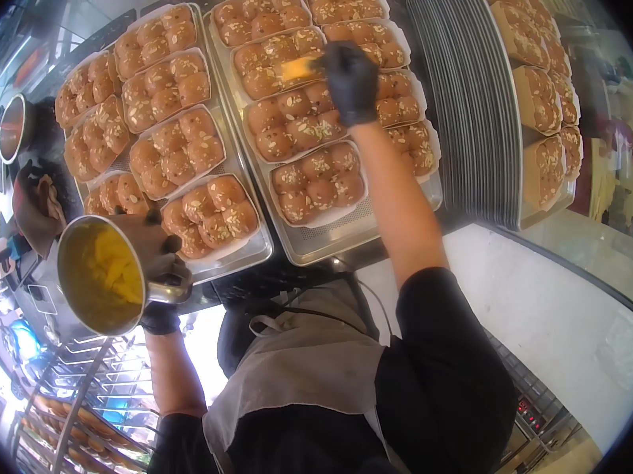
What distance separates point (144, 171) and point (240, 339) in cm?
37.1

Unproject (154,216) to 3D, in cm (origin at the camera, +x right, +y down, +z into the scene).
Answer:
(-19.2, -2.4, 24.2)

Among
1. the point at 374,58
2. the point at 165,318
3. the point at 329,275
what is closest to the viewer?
the point at 165,318

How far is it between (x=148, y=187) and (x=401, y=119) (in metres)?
0.52

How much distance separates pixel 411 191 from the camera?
31.4 cm

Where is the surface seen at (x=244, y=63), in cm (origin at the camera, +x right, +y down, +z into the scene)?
(-12.4, -30.5, 33.1)

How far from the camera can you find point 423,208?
317 millimetres

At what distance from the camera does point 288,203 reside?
0.44m

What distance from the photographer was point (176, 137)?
343mm

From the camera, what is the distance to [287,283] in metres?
0.55

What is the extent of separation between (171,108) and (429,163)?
1.731 ft

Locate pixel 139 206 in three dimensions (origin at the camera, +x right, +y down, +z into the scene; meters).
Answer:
(-0.340, -0.057, 0.372)

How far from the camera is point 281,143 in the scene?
394 millimetres

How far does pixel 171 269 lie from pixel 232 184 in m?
0.21

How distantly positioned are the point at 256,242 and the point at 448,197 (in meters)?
0.46

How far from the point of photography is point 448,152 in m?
0.48

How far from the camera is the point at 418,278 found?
0.977ft

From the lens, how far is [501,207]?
38.0 centimetres

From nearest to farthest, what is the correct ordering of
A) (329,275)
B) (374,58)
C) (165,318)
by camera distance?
(165,318)
(374,58)
(329,275)

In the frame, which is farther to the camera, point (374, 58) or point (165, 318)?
point (374, 58)

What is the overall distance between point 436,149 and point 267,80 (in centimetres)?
37.8

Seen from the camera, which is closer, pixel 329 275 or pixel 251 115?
pixel 251 115

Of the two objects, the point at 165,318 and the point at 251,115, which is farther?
the point at 251,115
